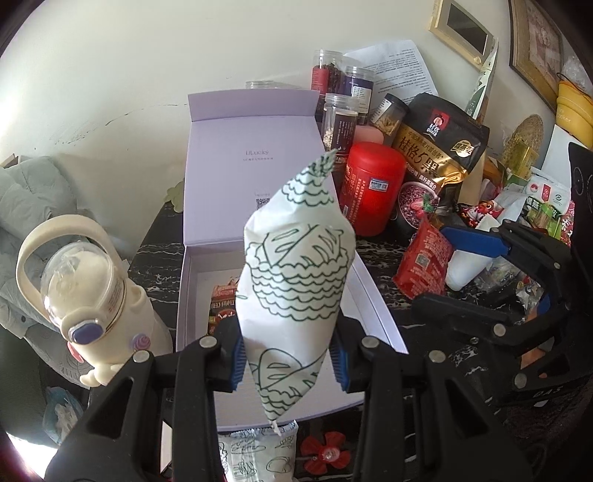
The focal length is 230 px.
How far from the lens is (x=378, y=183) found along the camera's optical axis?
0.331 meters

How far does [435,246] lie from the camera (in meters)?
0.130

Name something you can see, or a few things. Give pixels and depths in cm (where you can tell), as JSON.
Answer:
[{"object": "black oat bag", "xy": [441, 148], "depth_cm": 29.6}, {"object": "red flower toy", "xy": [326, 451]}, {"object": "open lilac box", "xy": [374, 304], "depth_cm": 25.2}, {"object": "sachet", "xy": [423, 259], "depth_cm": 12.1}, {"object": "red-brown snack packet", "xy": [221, 306], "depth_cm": 22.6}, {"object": "red canister", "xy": [373, 189], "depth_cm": 33.8}]

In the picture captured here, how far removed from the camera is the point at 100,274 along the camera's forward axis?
123 millimetres

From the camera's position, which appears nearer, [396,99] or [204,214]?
[204,214]

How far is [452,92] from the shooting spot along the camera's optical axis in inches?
15.38

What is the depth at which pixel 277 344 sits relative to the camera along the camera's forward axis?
0.242ft

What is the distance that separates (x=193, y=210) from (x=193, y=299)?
0.120m

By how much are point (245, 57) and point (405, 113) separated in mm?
358

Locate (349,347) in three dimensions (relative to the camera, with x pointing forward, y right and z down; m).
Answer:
(0.077, 0.023, 0.042)

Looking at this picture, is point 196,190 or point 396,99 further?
point 396,99

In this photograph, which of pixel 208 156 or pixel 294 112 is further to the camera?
pixel 294 112

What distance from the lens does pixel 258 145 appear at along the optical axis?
1.121 feet

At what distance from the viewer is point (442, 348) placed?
24.1cm

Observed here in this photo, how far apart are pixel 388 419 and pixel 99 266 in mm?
191

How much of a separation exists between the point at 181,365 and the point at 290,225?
6.1cm

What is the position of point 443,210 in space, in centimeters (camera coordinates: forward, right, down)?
(40.2, 32.7, -5.9)

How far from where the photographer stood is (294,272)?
2.94 inches
